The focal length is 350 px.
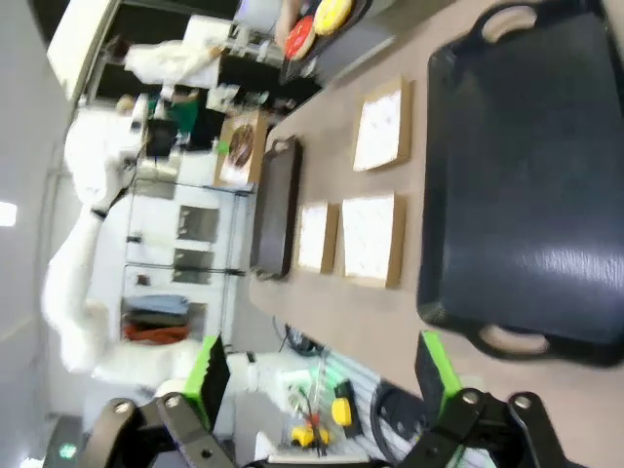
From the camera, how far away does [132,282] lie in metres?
3.506

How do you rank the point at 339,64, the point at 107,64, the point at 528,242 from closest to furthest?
the point at 528,242 < the point at 339,64 < the point at 107,64

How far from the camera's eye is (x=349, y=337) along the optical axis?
2.007 ft

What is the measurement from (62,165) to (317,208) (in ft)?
12.153

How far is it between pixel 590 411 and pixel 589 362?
0.194 ft

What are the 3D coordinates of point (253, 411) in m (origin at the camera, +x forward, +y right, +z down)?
(3.444, -0.679, 1.813)

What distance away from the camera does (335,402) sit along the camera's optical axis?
2.703 ft

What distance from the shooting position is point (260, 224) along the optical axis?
1.091m

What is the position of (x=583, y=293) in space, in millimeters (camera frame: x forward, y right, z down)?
(265, 252, 49)

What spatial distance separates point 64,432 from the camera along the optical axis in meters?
2.846

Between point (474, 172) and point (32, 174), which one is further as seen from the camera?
point (32, 174)

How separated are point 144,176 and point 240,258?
147.5cm

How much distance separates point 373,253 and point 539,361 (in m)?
0.315

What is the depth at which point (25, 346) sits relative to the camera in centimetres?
243.6

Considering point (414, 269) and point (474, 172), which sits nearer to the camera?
point (474, 172)

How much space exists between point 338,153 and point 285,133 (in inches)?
14.20

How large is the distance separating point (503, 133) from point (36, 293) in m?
3.952

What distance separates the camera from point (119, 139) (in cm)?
59.2

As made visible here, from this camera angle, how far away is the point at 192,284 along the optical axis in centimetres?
386.2

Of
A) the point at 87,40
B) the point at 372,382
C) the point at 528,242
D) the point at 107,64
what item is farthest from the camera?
the point at 107,64

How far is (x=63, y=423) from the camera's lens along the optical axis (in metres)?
2.937

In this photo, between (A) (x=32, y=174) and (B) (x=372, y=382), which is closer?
(B) (x=372, y=382)

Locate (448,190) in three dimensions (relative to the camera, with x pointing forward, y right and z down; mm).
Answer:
(439, 173, -67)
